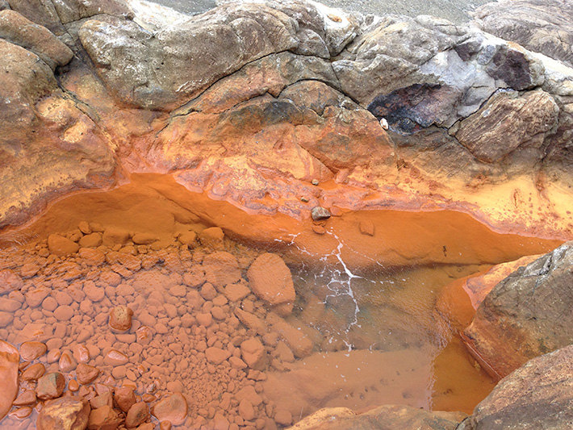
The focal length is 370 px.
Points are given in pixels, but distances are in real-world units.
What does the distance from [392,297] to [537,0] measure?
864cm

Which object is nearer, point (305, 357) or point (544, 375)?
point (544, 375)

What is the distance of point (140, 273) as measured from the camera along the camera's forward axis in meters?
3.56

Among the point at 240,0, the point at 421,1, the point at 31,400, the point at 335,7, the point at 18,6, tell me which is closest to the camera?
the point at 31,400

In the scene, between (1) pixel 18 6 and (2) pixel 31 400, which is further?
(1) pixel 18 6

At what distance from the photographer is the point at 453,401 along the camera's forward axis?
314cm

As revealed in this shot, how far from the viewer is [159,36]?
4.40m

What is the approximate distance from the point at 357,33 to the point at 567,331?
4.32m

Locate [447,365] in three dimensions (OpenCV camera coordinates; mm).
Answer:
(1527, 1432, 3471)

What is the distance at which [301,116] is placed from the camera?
4.82 meters

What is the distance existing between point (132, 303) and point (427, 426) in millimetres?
2528

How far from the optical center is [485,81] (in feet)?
15.9

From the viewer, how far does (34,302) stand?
307 centimetres

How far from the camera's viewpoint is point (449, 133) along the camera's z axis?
16.4 ft

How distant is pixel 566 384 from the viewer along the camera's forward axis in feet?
6.27

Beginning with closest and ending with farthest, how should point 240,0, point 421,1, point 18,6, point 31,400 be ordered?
point 31,400 < point 18,6 < point 240,0 < point 421,1

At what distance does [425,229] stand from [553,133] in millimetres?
2281

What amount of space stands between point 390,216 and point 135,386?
3.52 metres

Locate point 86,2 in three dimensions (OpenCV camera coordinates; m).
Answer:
(-2.36, -2.51, 4.33)

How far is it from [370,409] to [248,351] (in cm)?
109

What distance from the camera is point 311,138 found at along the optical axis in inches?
193

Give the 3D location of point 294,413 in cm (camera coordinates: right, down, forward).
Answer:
(6, 156, 287)

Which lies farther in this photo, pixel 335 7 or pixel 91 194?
pixel 335 7
